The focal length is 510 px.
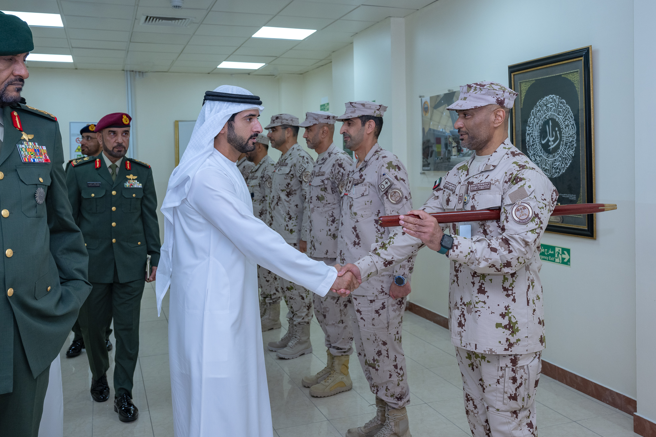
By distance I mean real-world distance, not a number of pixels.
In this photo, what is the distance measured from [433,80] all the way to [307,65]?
3.92m

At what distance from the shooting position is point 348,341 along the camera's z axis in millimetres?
3807

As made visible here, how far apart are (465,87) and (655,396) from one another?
2.07 meters

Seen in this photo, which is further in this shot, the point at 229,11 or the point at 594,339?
the point at 229,11

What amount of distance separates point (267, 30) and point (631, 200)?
4.71 m

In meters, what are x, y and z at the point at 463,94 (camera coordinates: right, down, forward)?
(0.62, -0.57, 2.32)

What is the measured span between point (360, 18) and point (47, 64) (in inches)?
216

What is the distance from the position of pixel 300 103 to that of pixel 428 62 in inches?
189

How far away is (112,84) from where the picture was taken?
8.96 meters

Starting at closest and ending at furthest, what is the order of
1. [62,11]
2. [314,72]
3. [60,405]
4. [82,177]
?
[60,405] < [82,177] < [62,11] < [314,72]

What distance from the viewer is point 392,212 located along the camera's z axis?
9.63 feet

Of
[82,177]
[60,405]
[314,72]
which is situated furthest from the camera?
[314,72]

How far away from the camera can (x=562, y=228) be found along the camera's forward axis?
12.1ft

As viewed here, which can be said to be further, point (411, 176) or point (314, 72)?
point (314, 72)

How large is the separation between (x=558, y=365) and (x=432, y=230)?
7.98ft

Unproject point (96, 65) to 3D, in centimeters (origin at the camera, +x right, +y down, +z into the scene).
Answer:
(-382, -253, 841)

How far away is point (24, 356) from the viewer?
1.53m

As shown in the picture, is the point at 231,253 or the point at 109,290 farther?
the point at 109,290

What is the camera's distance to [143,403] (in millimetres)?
3628

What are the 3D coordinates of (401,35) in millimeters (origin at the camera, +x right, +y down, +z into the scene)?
(841, -2104, 5849)

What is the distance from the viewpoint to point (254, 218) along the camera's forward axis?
2120 mm

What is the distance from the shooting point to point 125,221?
3446 mm

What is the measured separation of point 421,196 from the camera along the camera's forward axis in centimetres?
565
